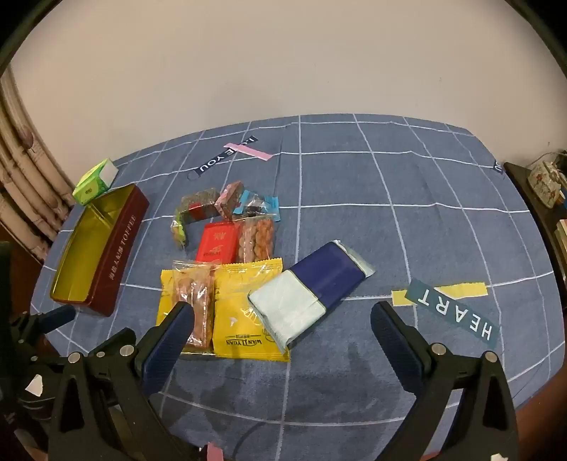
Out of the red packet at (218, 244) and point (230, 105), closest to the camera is the red packet at (218, 244).
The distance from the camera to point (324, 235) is 260 millimeters.
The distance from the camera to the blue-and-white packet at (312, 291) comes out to 193 millimeters.
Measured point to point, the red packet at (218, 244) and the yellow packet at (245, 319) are 107 millimeters apart.
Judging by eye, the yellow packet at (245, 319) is 192 millimeters from the camera.
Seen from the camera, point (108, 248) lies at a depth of 252 millimeters.
